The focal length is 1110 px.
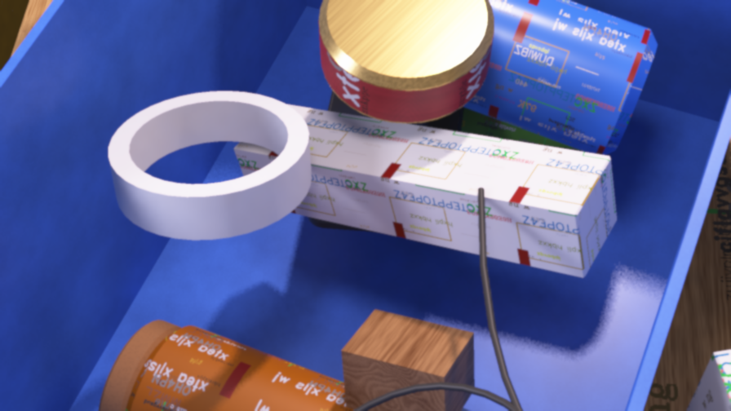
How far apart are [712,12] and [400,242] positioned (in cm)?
22.4

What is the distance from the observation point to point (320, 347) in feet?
2.108

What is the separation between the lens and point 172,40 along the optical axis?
61.3cm

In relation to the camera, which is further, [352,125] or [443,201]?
[352,125]

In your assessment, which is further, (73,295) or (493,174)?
(73,295)

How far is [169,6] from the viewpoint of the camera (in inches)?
23.54

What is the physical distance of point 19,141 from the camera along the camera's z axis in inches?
19.96

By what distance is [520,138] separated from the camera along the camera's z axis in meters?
0.639

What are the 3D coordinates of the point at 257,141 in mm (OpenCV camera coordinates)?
(-55, -33, 570)

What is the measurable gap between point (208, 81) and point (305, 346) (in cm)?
17.0

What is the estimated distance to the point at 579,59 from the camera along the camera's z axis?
0.566 m

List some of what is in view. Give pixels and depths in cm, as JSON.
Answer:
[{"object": "jar", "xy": [564, 72], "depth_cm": 56.7}, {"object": "block", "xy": [407, 362], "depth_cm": 51.5}, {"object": "can", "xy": [405, 55], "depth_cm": 52.0}]

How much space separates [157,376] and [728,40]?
373 mm

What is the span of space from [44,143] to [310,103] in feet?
0.798

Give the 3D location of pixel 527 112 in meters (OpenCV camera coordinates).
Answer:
(0.085, -0.049, 0.584)

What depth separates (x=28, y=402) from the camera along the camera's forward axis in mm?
588

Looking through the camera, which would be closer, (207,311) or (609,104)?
(609,104)

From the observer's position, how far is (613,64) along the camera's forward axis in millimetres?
564
